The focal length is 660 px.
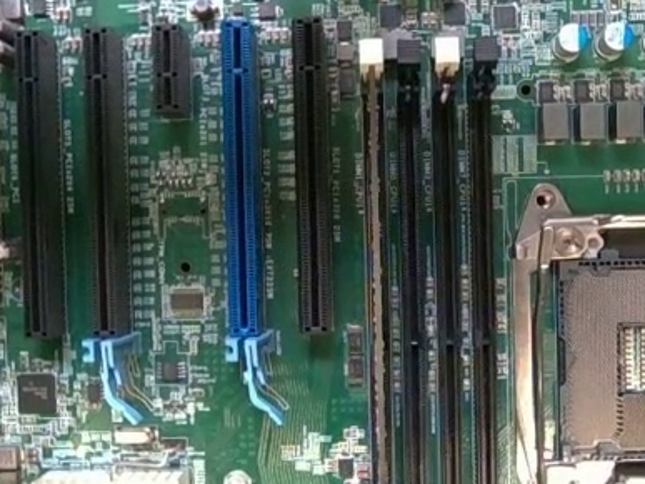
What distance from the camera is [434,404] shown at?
19.2 cm

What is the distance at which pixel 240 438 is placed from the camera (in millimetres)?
198

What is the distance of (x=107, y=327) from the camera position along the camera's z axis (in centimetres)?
19.3

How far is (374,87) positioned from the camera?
0.179m

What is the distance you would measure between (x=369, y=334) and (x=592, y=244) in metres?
0.070

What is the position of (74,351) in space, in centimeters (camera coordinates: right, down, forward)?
(-7.6, 3.4, 20.3)

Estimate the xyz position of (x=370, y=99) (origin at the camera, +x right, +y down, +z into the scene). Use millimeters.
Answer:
(13, -38, 177)

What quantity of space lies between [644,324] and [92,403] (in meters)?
0.167

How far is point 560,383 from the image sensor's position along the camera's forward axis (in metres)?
0.189

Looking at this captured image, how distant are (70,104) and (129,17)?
3.2 centimetres

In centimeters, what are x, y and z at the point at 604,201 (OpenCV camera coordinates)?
(8.3, -1.2, 19.0)

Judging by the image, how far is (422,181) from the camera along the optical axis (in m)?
0.194

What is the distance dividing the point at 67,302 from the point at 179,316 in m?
0.035

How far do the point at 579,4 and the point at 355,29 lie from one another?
6.6 cm

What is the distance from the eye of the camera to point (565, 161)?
0.191 meters

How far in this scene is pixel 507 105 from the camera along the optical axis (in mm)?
193

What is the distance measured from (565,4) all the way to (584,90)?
26mm

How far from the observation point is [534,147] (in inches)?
7.56
